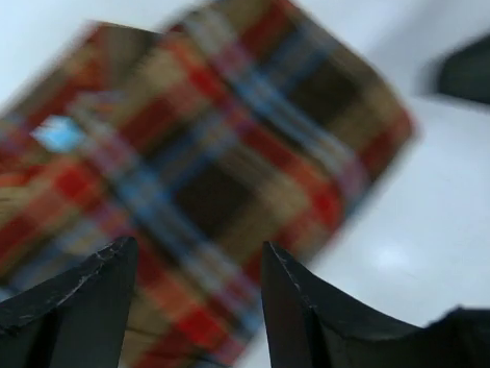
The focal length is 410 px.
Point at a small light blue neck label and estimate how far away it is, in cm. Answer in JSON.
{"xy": [58, 135], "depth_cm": 28.0}
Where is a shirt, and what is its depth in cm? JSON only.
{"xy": [212, 157], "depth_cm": 27.3}
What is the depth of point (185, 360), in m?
0.248
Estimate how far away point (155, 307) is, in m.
0.248
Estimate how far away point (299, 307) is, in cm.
8.5
